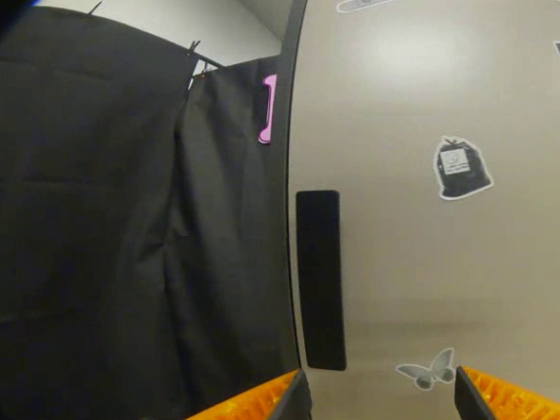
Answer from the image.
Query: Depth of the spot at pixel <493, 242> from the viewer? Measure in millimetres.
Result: 179 millimetres
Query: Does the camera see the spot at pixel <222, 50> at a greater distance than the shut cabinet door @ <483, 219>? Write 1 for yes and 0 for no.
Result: 1
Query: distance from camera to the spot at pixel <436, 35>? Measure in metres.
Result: 0.203 metres
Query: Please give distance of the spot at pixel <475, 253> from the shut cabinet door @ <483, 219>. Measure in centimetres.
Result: 2.9 centimetres
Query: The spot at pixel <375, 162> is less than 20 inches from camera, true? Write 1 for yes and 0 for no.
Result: 1
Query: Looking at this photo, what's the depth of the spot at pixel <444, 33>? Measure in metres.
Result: 0.200 metres
